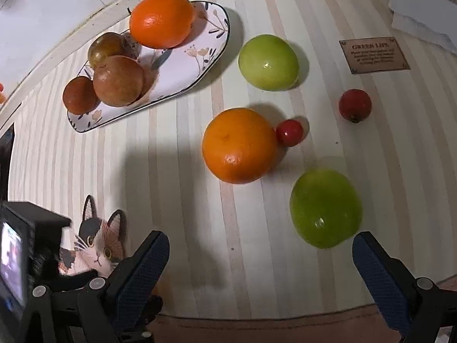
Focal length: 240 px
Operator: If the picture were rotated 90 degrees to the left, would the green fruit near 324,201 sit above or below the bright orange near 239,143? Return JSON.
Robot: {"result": "above"}
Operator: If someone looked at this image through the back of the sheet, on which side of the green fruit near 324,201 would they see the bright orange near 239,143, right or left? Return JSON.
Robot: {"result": "right"}
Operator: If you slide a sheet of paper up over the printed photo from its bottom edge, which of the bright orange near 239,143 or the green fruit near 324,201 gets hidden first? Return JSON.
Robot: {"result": "the green fruit"}
